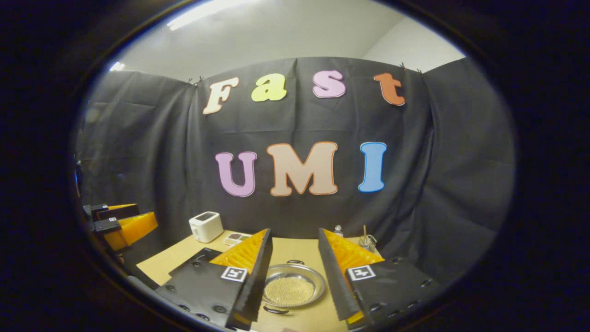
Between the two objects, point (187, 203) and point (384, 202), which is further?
point (187, 203)

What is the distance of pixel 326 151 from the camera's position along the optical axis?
744 millimetres

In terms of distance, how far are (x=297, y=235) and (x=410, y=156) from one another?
0.87 metres

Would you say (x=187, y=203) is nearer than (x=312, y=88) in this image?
No

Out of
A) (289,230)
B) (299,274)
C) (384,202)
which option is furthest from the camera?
(289,230)

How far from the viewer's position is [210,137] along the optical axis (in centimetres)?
83.1

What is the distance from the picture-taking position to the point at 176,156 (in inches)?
31.67

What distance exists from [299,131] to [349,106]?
1.070 ft

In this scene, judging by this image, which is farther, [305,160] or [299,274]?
[305,160]

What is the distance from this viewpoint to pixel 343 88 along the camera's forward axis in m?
0.71

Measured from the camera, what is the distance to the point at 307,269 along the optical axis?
0.47 m

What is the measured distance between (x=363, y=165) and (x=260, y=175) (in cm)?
57.0

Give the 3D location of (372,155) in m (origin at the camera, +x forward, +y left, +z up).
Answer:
(0.709, -0.412, 0.085)

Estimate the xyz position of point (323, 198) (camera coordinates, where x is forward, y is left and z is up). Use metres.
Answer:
(0.779, -0.154, -0.178)

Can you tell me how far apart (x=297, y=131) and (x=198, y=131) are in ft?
2.32

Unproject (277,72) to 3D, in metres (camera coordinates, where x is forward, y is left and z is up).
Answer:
(0.762, 0.116, 0.722)

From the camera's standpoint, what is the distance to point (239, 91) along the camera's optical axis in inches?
31.48

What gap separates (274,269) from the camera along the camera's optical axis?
1.593ft

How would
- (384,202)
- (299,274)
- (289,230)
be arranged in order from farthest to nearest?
(289,230), (384,202), (299,274)

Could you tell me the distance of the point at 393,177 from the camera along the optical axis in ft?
2.29

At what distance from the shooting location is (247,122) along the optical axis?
31.18 inches

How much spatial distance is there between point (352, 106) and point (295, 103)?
12.67 inches

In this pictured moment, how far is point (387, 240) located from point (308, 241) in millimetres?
536
